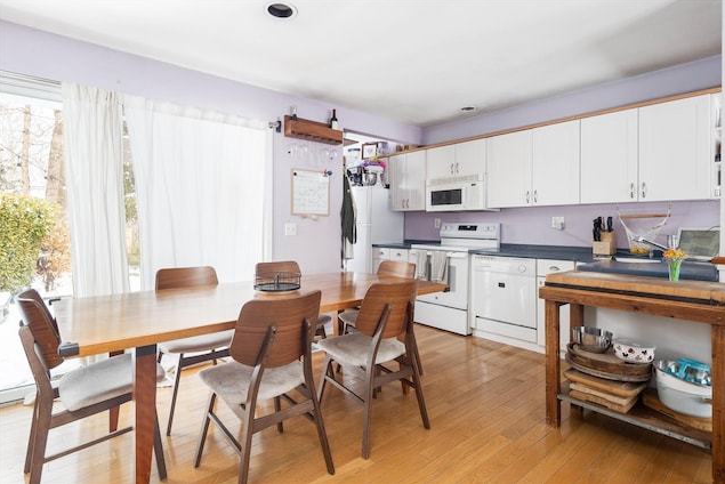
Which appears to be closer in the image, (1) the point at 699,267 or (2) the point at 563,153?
(1) the point at 699,267

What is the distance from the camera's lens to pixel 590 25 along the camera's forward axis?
2447 mm

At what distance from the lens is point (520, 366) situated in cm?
313

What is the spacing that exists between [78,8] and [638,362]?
369 centimetres

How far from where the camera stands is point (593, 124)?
3307 mm

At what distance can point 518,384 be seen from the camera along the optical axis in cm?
279

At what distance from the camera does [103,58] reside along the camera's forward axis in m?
2.72

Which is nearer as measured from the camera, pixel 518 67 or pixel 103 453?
pixel 103 453

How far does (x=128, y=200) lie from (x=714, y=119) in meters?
4.28

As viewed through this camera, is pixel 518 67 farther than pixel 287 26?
Yes

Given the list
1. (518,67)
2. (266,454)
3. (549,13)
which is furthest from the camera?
(518,67)

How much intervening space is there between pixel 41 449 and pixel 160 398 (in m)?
1.11

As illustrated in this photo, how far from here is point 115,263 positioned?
2722 millimetres

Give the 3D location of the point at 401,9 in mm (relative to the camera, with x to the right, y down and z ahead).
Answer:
(231, -1374, 2271)

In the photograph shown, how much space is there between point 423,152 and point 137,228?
3154 millimetres

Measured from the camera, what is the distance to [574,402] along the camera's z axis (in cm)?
212

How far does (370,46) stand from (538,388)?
270 centimetres

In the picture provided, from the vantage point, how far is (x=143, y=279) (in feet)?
9.42

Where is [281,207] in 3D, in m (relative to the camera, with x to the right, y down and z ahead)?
(-0.77, -0.33, 3.64)

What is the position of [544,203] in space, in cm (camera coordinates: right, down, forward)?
(173, -36, 365)

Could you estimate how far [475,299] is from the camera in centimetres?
391

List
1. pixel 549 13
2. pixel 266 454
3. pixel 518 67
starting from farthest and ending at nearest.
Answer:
pixel 518 67 → pixel 549 13 → pixel 266 454

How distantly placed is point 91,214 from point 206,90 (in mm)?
1329
